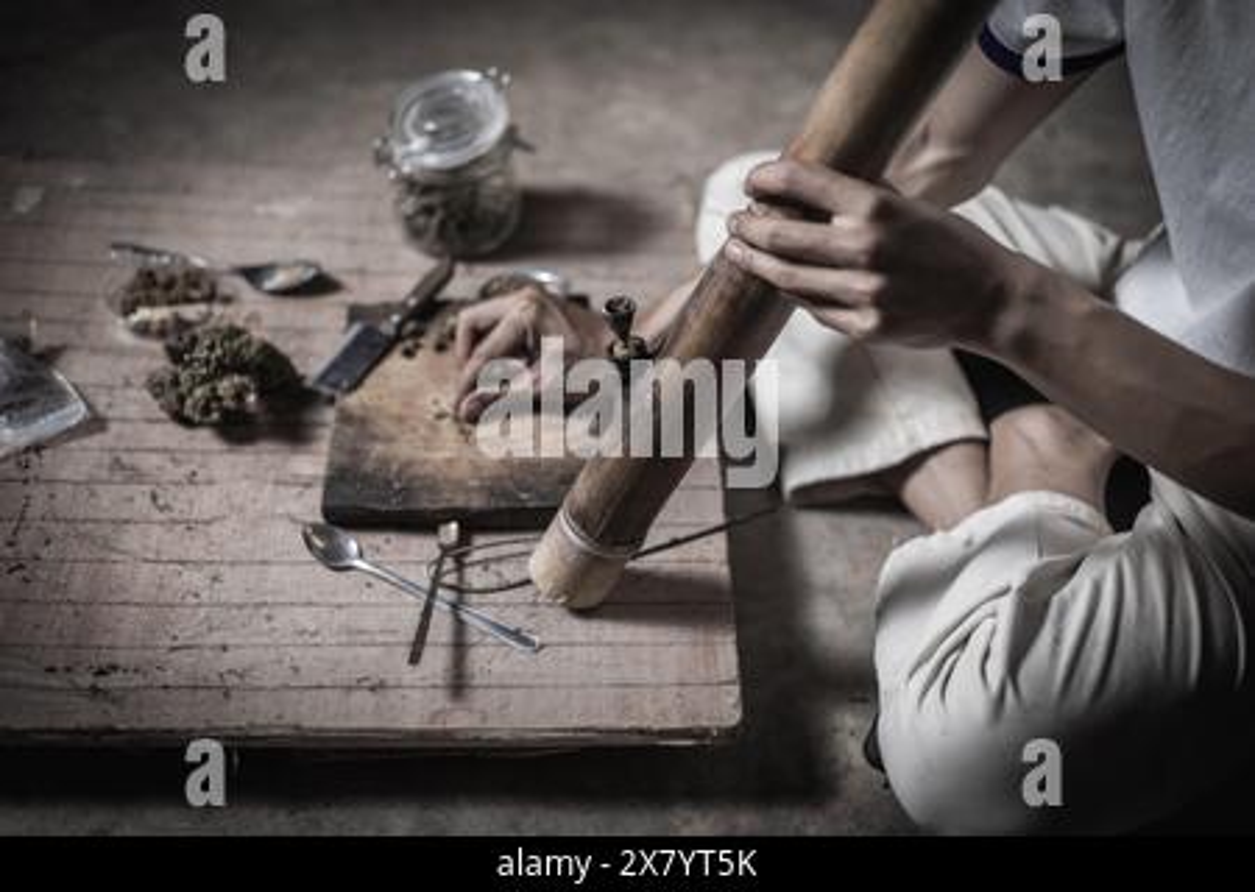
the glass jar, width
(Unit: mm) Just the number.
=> 84
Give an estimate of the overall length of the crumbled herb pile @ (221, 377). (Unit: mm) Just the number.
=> 85
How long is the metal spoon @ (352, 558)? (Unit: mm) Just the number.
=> 148
